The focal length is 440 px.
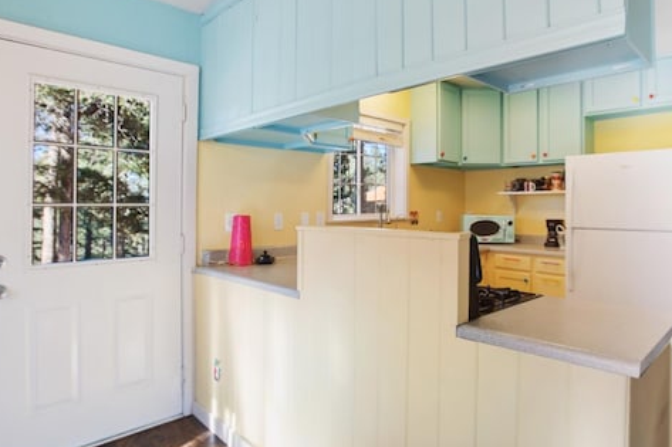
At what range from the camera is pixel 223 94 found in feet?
8.31

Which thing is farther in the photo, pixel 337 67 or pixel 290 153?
pixel 290 153

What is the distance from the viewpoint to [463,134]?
410cm

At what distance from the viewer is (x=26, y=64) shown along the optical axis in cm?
223

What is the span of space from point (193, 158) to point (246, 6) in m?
0.90

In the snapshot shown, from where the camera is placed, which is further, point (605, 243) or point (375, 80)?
point (605, 243)

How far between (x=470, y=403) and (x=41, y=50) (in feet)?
8.11

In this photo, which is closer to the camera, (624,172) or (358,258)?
(358,258)

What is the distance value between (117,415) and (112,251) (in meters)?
0.89

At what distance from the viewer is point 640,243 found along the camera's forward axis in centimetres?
276

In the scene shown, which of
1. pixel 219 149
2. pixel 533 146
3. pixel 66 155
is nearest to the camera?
pixel 66 155

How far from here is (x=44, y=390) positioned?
2264 millimetres

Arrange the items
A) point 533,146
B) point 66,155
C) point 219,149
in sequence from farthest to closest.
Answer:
point 533,146 > point 219,149 > point 66,155

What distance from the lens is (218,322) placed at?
248 cm

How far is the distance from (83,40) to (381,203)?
95.4 inches

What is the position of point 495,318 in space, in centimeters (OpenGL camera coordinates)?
(50, -30, -131)

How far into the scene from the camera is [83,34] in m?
2.38

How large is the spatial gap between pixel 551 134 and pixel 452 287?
3035mm

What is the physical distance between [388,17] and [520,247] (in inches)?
113

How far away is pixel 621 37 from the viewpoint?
1.05m

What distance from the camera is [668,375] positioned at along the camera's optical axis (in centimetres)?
135

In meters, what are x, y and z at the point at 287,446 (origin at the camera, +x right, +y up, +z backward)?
(-0.21, -0.99, -1.93)

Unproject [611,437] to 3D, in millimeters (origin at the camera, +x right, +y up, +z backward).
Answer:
(645, -502, -951)
